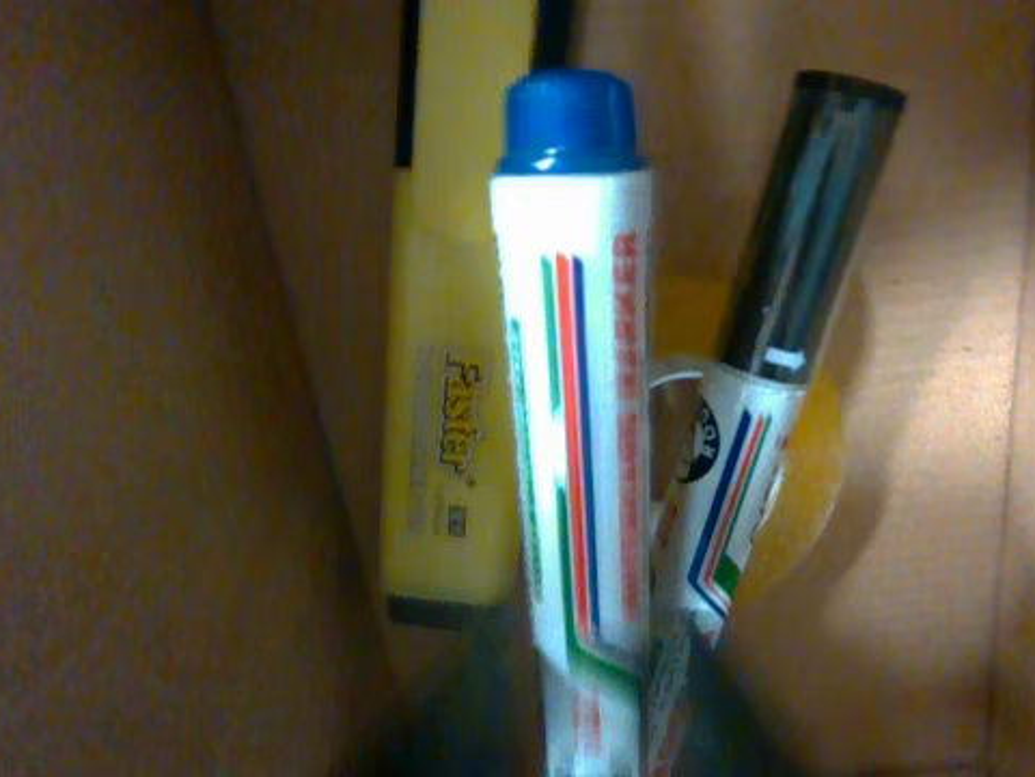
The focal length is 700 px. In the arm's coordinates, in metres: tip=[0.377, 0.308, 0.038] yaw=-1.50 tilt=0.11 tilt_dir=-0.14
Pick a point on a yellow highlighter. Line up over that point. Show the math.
Yellow highlighter: pixel (449, 495)
Going straight down, the gripper lands at: (591, 643)
Offset right in the picture ≈ -0.025 m
Offset up in the picture ≈ 0.005 m
Picture right, in the arm's axes = (cos(yaw), sin(yaw)) = (cos(-1.50), sin(-1.50)) = (0.071, -0.997)
Picture up, in the arm's axes = (-sin(yaw), cos(yaw)) = (0.997, 0.071)
Move = offset right * picture right + offset up * picture up = -0.025 * (0.071, -0.997) + 0.005 * (0.997, 0.071) = (0.003, 0.025) m
Target = tip + move = (0.377, 0.308) + (0.003, 0.025) = (0.380, 0.333) m
Length of the move = sqrt(0.003^2 + 0.025^2) = 0.025 m
Lined up to begin with (within 0.02 m)? 0.025 >= 0.02, so no
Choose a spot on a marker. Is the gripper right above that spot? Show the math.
Marker: pixel (846, 108)
Going straight down, the gripper lands at: (591, 643)
Offset right in the picture ≈ 0.026 m
Offset up in the picture ≈ 0.068 m
Picture right, in the arm's axes = (cos(yaw), sin(yaw)) = (cos(-1.50), sin(-1.50)) = (0.071, -0.997)
Picture up, in the arm's axes = (-sin(yaw), cos(yaw)) = (0.997, 0.071)
Move = offset right * picture right + offset up * picture up = 0.026 * (0.071, -0.997) + 0.068 * (0.997, 0.071) = (0.070, -0.021) m
Target = tip + move = (0.377, 0.308) + (0.070, -0.021) = (0.447, 0.287) m
Length of the move = sqrt(0.070^2 + (-0.021)^2) = 0.073 m
Lined up (within 0.02 m)? 0.073 >= 0.02, so no
